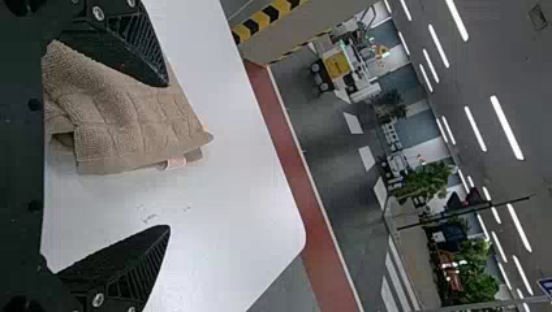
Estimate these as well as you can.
### How far from the camera would you say pixel [327, 251] is? Answer in meters. Format: JSON
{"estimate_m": 2.94}

### The towel: more than 0.4 metres from the lens or not? Format: JSON
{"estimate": false}

### How far away from the viewer does pixel [123, 125] sit? Answer in meters. Format: JSON
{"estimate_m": 0.24}

